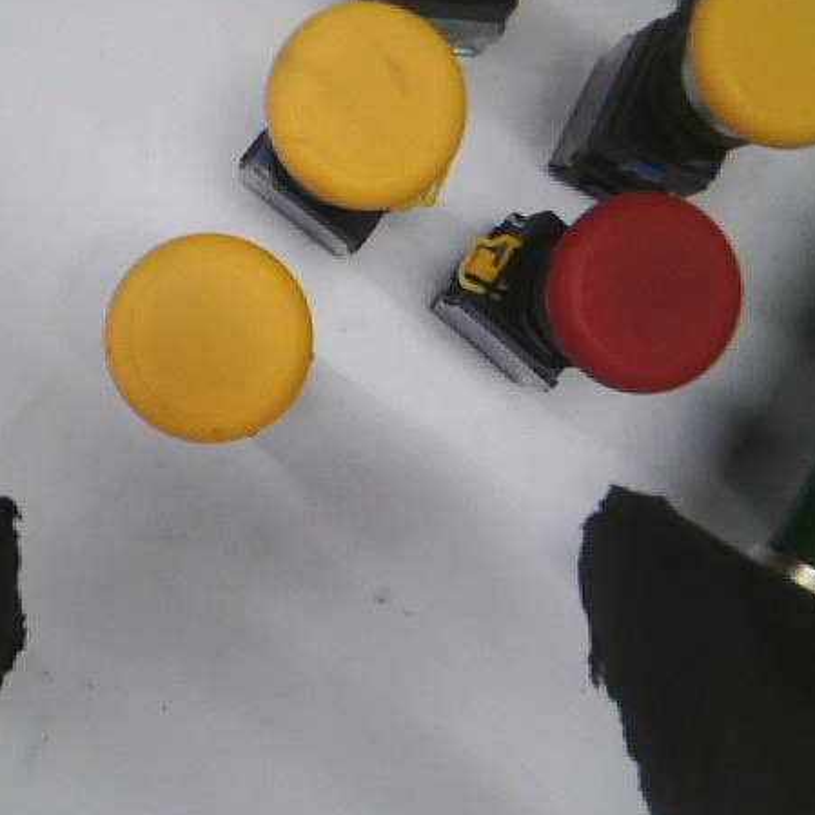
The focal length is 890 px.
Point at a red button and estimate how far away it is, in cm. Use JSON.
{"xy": [643, 282], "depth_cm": 16.8}
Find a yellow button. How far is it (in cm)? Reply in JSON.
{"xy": [207, 322], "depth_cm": 16.0}
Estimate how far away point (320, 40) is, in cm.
16.4
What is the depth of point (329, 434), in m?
0.238
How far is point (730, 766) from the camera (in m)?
0.083
